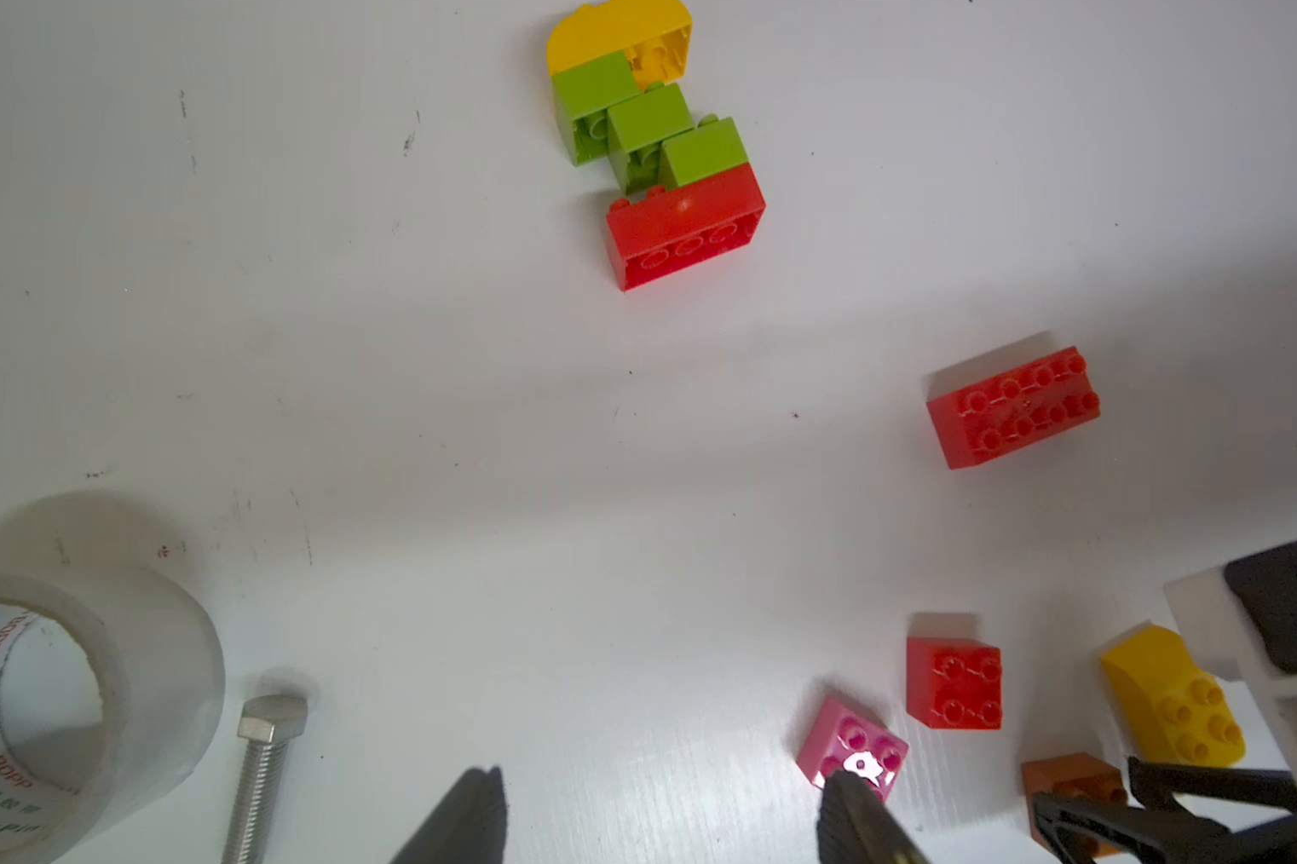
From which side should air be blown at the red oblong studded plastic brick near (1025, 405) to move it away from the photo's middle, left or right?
left

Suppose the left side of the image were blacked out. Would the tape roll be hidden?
yes

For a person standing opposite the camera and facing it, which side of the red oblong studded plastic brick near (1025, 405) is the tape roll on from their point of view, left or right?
right

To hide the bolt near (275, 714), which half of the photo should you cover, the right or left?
left

